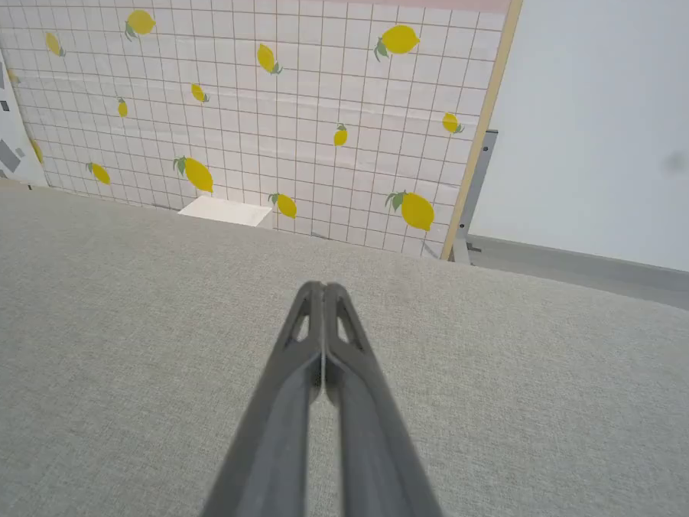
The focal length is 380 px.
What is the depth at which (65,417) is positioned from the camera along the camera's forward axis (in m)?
0.23

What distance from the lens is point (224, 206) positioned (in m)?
0.99

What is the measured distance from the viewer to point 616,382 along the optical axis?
310mm

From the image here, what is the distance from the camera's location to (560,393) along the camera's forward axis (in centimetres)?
29.2

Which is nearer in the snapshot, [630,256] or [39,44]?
[39,44]

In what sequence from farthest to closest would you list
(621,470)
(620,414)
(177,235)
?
(177,235) > (620,414) > (621,470)

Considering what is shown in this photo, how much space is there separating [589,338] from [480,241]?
2.681 ft

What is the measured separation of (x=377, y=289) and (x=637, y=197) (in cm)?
95.3

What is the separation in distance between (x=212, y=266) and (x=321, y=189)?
1.988ft

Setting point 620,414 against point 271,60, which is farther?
point 271,60

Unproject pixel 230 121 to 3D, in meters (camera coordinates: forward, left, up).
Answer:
(0.906, 0.280, 0.339)

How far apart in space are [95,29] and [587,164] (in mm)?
1253

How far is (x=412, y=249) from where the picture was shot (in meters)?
0.98

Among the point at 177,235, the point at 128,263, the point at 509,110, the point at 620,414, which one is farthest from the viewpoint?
the point at 509,110

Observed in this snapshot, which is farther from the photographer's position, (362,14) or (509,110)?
(509,110)

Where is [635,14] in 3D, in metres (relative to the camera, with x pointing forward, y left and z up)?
(0.808, -0.606, 0.507)

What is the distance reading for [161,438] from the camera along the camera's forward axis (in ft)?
0.73

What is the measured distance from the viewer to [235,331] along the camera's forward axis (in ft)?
0.99

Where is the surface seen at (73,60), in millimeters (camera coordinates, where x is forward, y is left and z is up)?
(893, 699, 513)

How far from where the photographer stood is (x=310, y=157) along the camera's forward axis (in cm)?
91.6

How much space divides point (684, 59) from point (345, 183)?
77.0 centimetres

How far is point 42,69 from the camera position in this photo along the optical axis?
36.25 inches

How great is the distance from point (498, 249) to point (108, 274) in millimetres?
1049
